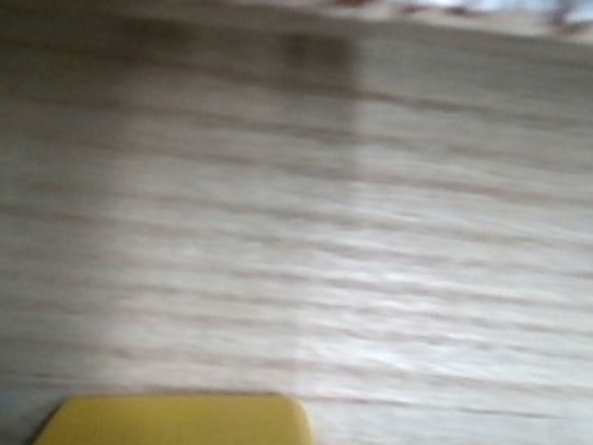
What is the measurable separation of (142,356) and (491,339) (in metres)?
0.08

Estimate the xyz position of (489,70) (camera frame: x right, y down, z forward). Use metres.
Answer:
(0.041, -0.032, 0.185)

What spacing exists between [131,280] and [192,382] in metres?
0.03

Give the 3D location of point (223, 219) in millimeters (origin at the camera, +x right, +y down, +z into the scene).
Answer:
(-16, -1, 177)

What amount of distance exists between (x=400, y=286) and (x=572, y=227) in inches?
1.62

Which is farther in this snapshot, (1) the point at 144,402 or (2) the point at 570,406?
(2) the point at 570,406

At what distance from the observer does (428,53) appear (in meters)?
0.18

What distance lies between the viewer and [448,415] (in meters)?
0.19

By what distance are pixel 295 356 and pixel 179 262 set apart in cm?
3.2

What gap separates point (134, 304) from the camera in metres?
0.17

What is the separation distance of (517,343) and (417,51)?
0.223 ft

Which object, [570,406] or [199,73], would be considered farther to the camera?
[570,406]

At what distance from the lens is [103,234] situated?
0.566 feet

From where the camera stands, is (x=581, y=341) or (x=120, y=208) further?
(x=581, y=341)

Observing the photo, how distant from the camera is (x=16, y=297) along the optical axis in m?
0.17

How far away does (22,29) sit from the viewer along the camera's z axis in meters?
0.17

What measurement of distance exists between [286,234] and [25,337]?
59mm

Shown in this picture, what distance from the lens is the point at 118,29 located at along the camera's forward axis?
0.17m

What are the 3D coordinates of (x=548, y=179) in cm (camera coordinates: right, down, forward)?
(5.5, -0.9, 19.0)

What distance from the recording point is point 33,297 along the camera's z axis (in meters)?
0.17

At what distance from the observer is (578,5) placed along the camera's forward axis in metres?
0.09
